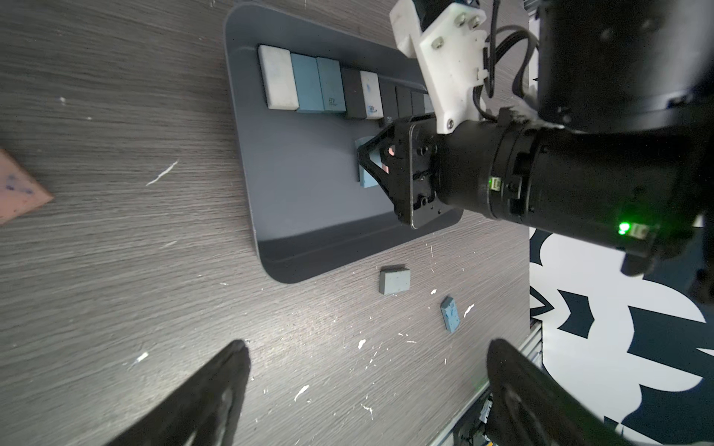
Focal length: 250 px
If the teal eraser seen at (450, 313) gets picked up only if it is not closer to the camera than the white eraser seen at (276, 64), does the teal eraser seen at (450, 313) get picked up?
yes
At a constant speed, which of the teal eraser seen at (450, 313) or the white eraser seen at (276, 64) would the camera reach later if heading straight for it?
the teal eraser
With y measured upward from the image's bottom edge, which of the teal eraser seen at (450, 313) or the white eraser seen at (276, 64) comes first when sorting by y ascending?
the teal eraser
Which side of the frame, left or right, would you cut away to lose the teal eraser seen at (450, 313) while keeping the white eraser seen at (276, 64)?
right
